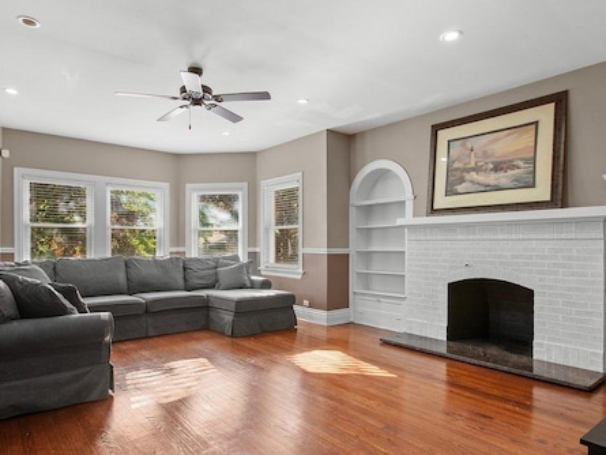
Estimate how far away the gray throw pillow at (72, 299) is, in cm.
345.9
